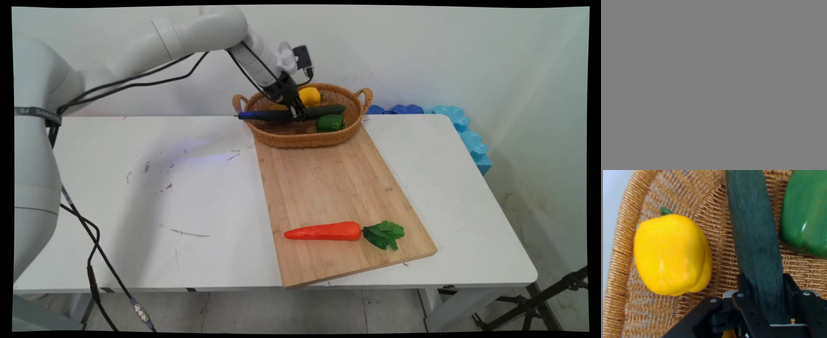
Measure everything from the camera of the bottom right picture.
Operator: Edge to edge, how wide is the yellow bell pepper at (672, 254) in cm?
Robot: 7.5 cm.
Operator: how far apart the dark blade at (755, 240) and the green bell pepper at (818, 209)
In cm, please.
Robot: 6.1 cm.
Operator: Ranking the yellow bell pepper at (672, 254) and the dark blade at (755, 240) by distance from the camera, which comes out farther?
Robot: The yellow bell pepper.
